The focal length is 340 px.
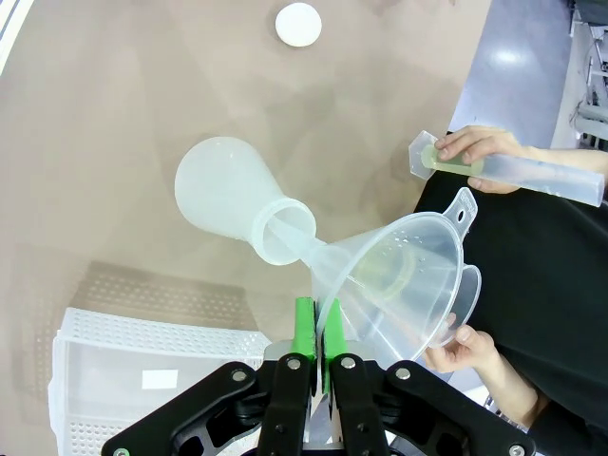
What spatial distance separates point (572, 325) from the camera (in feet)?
1.173

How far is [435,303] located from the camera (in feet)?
0.579

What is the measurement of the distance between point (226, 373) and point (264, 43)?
0.351 m

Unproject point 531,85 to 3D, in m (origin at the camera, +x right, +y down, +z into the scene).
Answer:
(1.994, -1.293, 2.403)

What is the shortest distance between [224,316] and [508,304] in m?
0.401

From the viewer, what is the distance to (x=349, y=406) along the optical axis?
0.268 feet

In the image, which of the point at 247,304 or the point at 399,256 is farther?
the point at 247,304

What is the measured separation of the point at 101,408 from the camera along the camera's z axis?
371mm

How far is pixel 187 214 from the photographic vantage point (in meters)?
0.340

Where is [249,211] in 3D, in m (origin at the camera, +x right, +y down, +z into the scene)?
(-0.040, -0.014, 0.239)

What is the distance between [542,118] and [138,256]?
3.573m

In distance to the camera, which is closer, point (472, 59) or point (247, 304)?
point (247, 304)

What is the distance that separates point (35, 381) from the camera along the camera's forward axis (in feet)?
1.016

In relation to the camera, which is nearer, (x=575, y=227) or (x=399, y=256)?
(x=399, y=256)

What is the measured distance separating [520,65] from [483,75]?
2.148 ft

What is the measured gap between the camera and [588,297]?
34.8cm

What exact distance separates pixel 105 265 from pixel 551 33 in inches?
154.98

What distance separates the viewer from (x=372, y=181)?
48.4cm

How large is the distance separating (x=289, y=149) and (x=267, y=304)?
0.683ft

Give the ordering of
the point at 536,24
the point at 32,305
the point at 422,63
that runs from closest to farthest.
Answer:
the point at 32,305
the point at 422,63
the point at 536,24

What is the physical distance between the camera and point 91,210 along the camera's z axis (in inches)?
12.01

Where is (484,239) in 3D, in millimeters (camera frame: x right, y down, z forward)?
(273, 13, 482)

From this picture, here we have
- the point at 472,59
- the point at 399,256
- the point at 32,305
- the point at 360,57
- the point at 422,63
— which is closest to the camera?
the point at 399,256
